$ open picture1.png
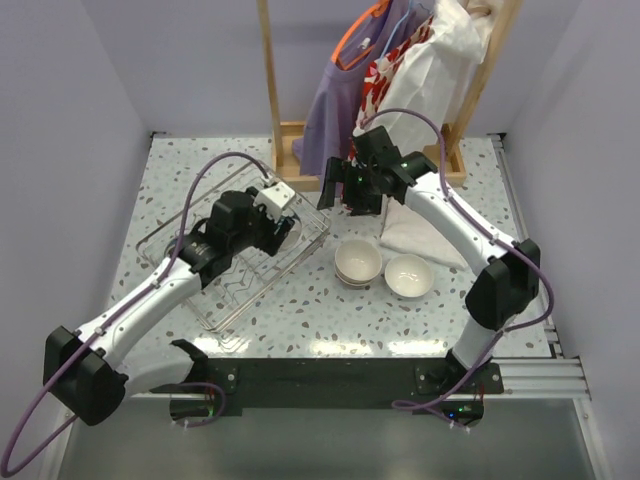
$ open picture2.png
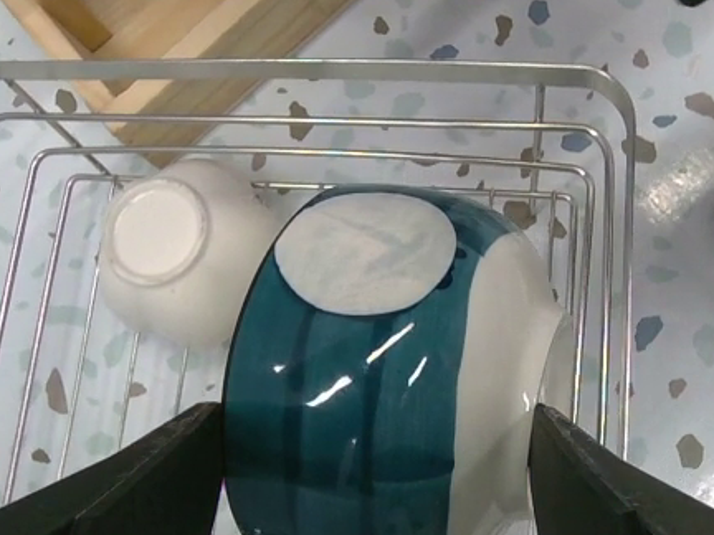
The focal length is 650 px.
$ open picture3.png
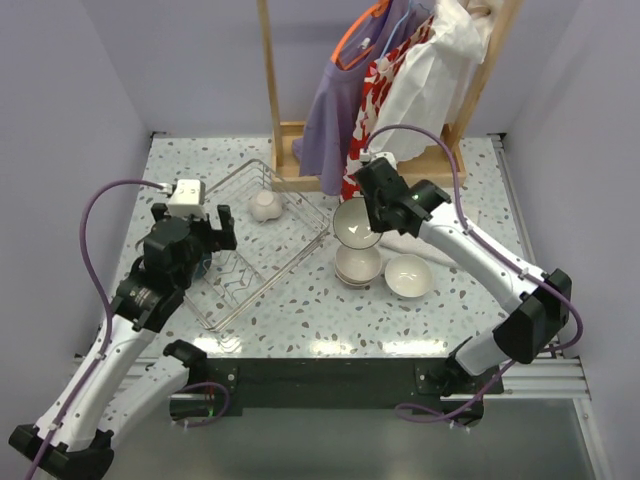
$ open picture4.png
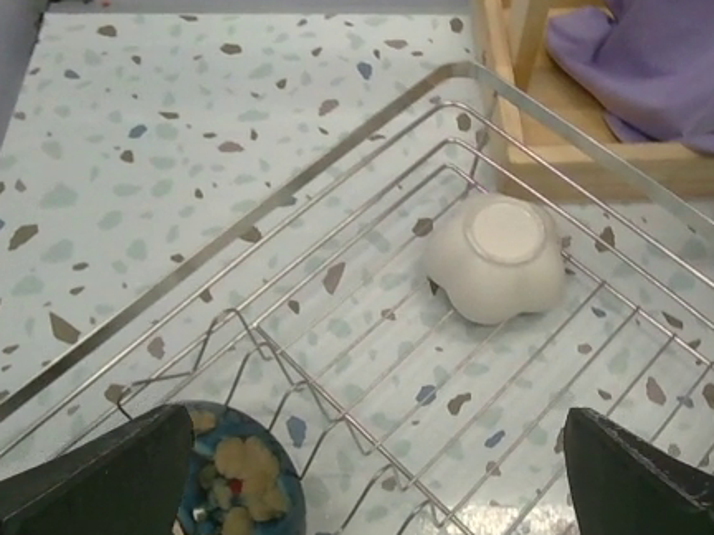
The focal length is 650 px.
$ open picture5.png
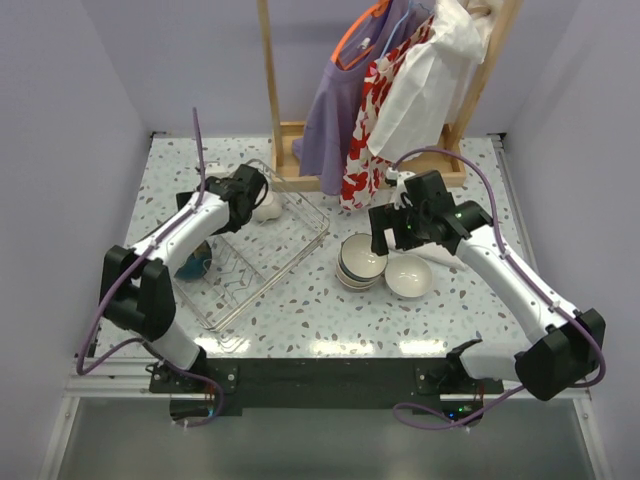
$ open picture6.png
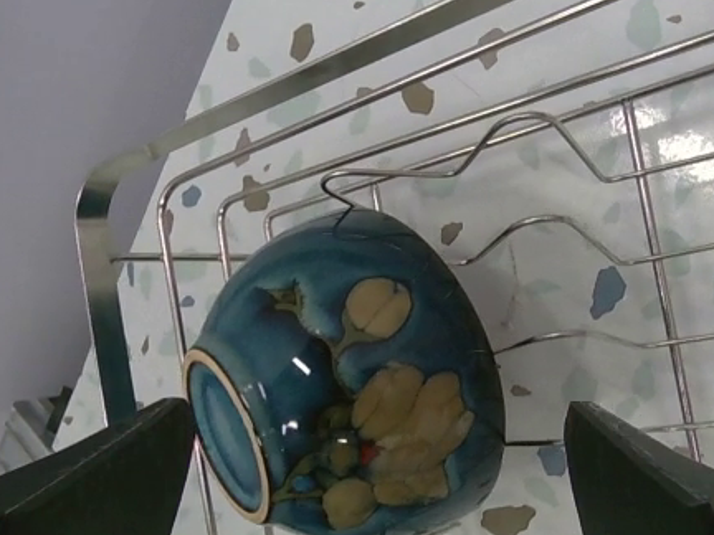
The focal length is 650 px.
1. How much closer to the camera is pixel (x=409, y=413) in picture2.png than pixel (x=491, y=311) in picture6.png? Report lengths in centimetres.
14.8 cm
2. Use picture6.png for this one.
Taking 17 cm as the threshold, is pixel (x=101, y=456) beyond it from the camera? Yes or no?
no
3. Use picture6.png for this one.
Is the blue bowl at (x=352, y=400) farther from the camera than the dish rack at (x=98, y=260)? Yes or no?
no
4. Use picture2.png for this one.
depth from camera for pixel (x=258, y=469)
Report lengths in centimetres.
about 13.9 cm
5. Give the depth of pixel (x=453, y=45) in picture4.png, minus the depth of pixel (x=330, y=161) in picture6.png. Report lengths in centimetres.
26.9 cm
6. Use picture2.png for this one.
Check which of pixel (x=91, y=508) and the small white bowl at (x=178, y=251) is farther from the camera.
the small white bowl at (x=178, y=251)
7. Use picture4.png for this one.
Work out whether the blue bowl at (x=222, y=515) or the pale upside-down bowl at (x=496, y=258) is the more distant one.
the pale upside-down bowl
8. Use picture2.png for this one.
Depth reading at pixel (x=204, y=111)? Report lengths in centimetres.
about 38.2 cm
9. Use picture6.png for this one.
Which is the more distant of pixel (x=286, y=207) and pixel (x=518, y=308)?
pixel (x=286, y=207)
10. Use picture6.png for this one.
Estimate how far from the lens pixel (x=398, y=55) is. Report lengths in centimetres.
about 30.7 cm
